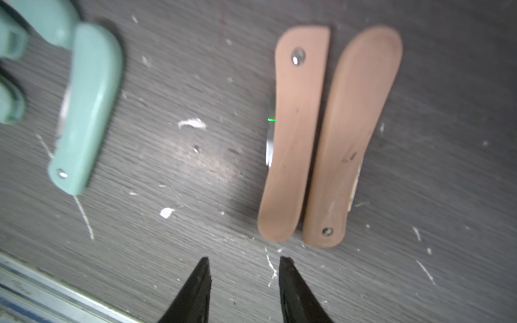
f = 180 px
Planning a pinch grasp on the tabletop peach knife at pixel (369, 63): how wide is it? -> ~2.1cm
I want to know how far the tabletop peach knife at pixel (369, 63) is from the camera. -> ~7.3cm
